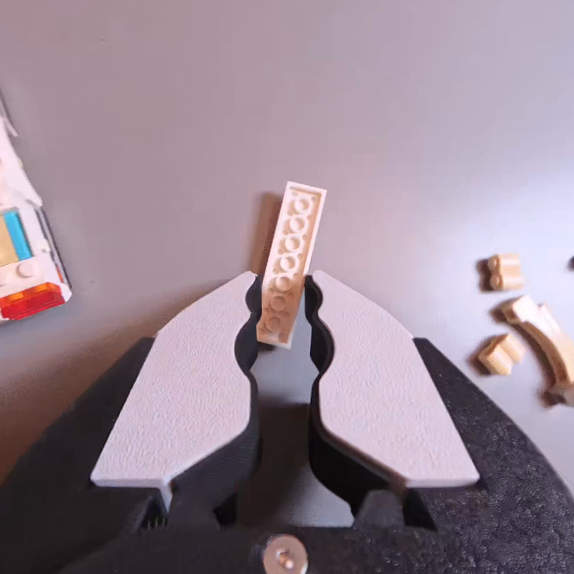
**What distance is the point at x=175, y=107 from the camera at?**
15.7 cm.

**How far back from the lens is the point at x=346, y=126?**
16.7 cm.

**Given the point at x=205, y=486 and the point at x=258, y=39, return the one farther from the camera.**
The point at x=258, y=39.

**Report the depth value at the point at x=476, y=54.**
18.4 cm.

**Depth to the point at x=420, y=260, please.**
16.2 cm.

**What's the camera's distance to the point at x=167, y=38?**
16.2 cm.

